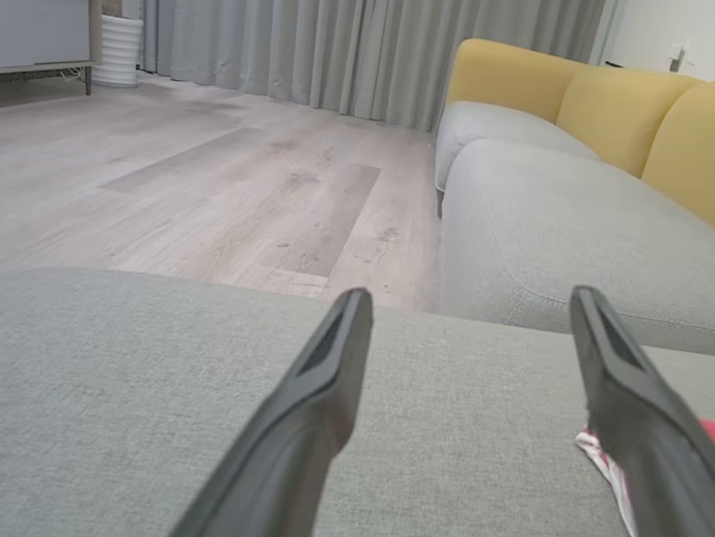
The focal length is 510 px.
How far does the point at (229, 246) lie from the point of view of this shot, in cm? About 136.4 centimeters.
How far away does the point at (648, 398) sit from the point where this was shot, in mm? About 67 millimeters.
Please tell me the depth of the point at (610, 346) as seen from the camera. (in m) About 0.079 meters.
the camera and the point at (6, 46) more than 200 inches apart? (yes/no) No.
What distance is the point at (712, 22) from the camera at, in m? About 1.698 meters.
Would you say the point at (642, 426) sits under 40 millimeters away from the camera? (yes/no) No.
